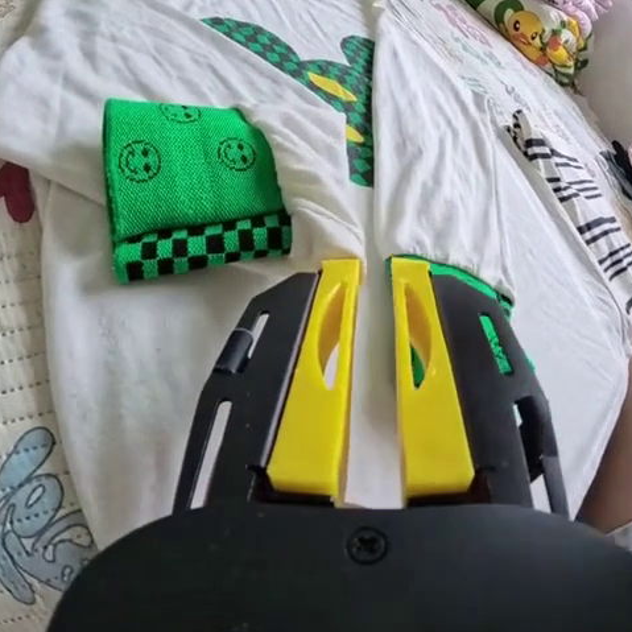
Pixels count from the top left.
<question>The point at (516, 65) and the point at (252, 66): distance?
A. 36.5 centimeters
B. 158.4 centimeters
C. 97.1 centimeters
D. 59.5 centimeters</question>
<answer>C. 97.1 centimeters</answer>
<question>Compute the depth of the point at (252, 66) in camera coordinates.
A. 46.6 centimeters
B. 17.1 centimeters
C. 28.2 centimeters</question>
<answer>C. 28.2 centimeters</answer>
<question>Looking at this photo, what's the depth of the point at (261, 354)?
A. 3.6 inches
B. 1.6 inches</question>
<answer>A. 3.6 inches</answer>
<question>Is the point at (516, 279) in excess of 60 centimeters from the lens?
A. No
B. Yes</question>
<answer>A. No</answer>
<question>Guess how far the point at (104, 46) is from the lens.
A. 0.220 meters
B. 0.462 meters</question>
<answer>A. 0.220 meters</answer>
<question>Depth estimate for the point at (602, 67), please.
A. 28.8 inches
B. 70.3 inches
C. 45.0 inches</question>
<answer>C. 45.0 inches</answer>
